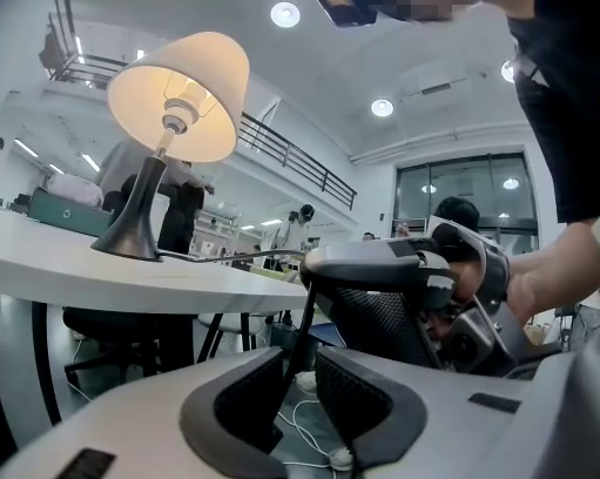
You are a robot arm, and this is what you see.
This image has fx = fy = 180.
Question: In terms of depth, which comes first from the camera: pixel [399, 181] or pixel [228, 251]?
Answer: pixel [228, 251]

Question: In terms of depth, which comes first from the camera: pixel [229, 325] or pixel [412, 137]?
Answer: pixel [229, 325]

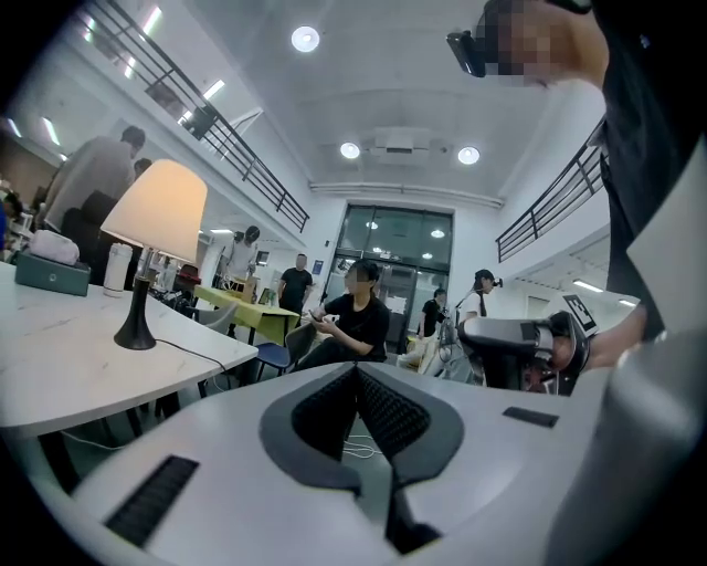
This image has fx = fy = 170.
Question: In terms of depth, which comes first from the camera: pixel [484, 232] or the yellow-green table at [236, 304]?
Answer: yellow-green table at [236, 304]

